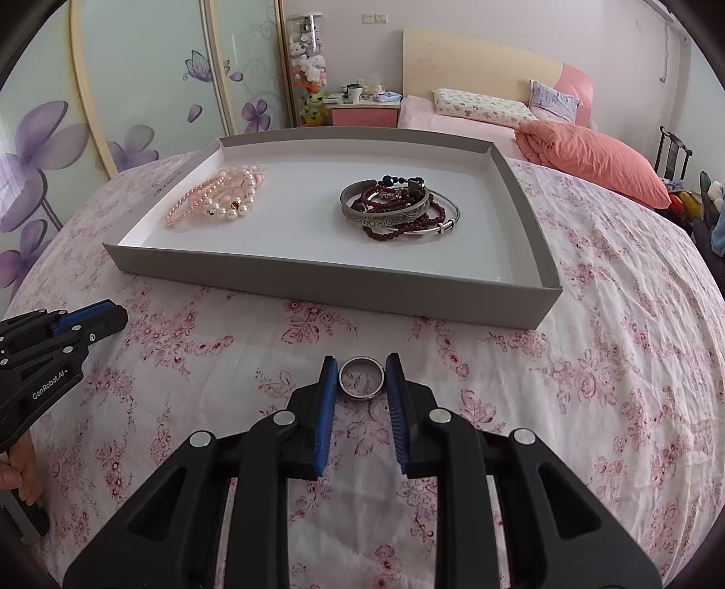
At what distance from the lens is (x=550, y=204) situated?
225mm

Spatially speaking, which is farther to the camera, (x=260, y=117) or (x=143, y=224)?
(x=260, y=117)

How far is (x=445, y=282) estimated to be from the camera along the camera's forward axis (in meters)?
0.120

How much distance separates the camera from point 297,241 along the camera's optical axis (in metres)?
0.191

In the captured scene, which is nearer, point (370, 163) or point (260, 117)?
point (370, 163)

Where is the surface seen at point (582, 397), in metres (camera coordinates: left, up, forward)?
(-0.120, -0.056, 0.108)

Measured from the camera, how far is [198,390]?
0.123m

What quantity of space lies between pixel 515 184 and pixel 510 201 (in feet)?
0.048

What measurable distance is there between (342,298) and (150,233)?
0.724 ft

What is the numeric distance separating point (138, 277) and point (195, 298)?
3.19 inches

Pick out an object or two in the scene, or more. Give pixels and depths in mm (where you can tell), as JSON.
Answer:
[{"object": "pink floral cloth", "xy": [611, 362]}, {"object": "shallow grey tray", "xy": [317, 283], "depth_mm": 138}, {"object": "silver ring", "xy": [362, 379]}]

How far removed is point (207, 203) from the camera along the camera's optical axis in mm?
207

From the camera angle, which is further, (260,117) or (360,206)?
(260,117)

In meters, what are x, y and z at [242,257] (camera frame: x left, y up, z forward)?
(0.061, 0.019, 0.133)

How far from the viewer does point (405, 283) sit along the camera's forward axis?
0.126 m

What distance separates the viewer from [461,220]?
19.9 cm

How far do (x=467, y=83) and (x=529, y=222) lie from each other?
6.649 feet

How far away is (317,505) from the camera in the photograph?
9.0 centimetres
